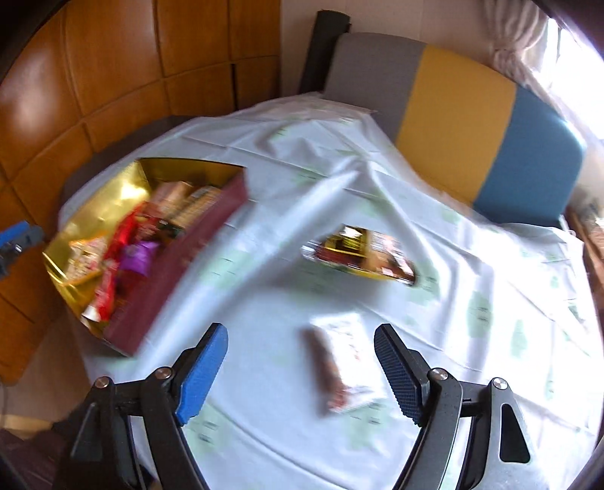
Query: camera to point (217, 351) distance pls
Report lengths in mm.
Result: Looks like 99 mm.
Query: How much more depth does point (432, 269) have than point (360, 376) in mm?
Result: The gap is 87 mm.
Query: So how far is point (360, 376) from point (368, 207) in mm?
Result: Close to 234 mm.
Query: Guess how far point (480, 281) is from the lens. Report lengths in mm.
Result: Somewhere near 256 mm.
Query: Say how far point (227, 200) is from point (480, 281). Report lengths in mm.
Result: They're about 359 mm apart.
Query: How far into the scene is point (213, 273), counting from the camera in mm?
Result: Somewhere near 242 mm.
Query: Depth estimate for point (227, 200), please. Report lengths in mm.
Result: Depth: 266 mm.
